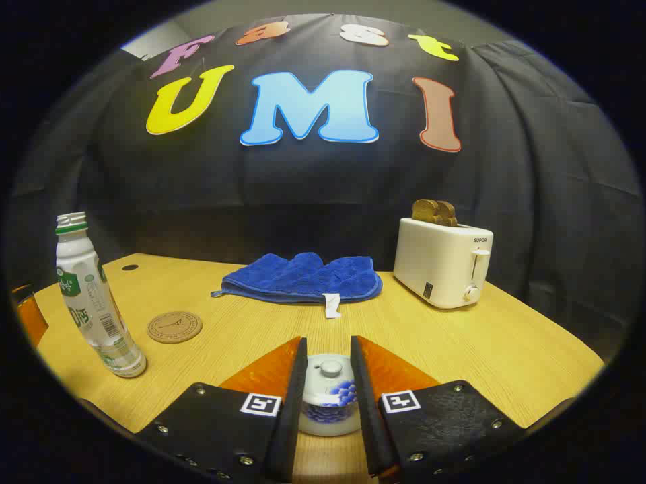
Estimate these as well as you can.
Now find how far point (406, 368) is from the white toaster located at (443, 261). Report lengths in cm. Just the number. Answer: 26.8
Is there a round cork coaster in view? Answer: Yes.
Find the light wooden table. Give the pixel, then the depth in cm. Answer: (467, 349), 19.3 cm
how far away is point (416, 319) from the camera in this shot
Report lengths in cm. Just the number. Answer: 28.5
